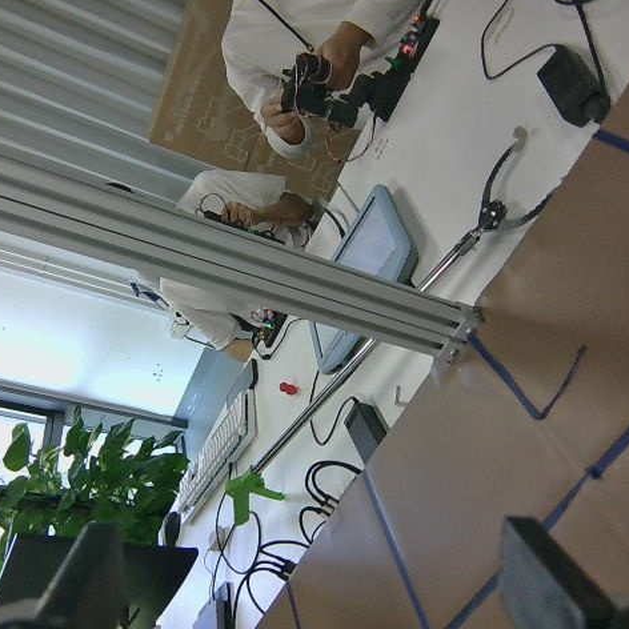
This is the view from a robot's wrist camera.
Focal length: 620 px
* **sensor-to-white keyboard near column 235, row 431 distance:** 140 centimeters
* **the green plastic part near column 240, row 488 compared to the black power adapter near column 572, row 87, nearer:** the black power adapter
